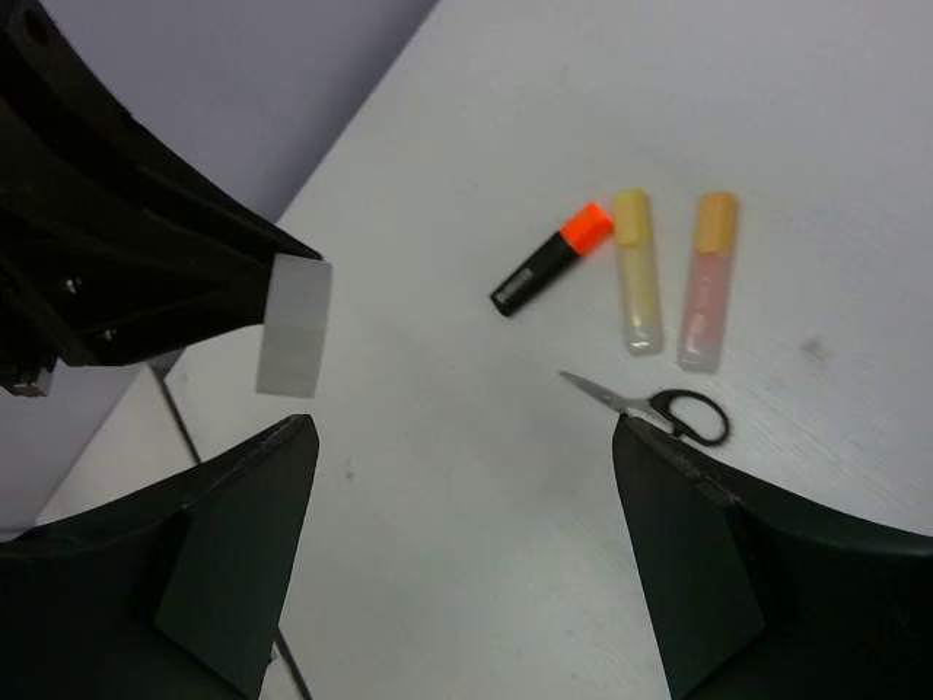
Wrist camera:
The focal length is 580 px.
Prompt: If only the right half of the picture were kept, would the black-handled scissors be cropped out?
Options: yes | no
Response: no

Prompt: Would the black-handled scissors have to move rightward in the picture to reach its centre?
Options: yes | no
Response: no

